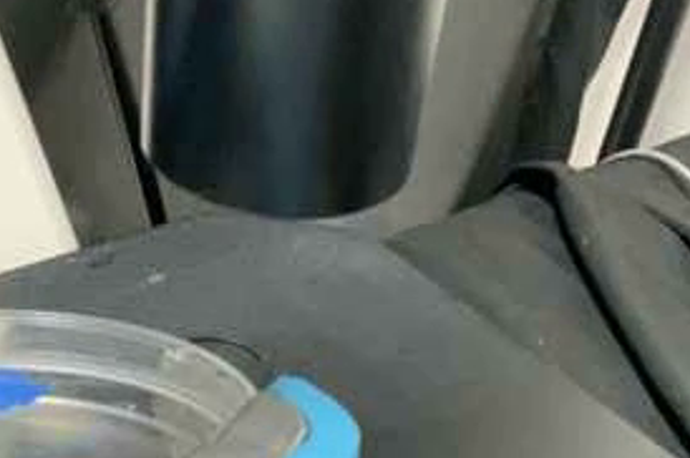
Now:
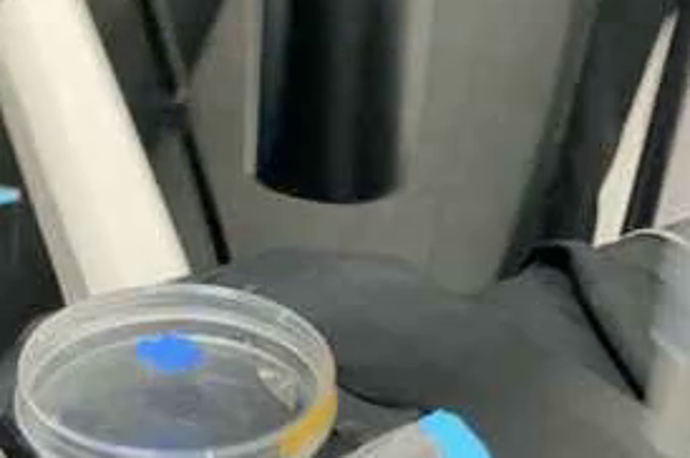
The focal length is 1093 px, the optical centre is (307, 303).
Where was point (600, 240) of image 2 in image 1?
[580, 157]
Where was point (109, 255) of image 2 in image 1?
out of view
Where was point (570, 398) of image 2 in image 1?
out of view
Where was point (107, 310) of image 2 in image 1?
out of view
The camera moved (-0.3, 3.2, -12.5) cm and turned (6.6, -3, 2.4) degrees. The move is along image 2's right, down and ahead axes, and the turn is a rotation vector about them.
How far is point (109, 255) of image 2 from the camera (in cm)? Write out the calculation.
Match in image 1: out of view, so can't triangulate
Depth: about 40.9 cm
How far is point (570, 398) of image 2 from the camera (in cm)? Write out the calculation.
Match in image 1: out of view, so can't triangulate
Depth: about 35.1 cm
